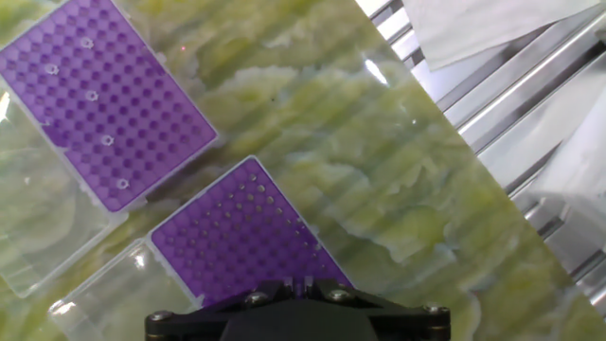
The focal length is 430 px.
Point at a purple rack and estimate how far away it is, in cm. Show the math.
Location: (118, 117)
Endpoints: (41, 22), (165, 177)
Span in the image = sqrt((165 - 41)**2 + (177 - 22)**2) = 198 px
Actual span ~ 12.1 cm
Distance from the camera = focal length * actual span / span in the image = 430 * 12.1 / 198 = 26.3 cm
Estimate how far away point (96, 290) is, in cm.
30.1
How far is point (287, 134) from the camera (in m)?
0.31
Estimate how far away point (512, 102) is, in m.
0.32
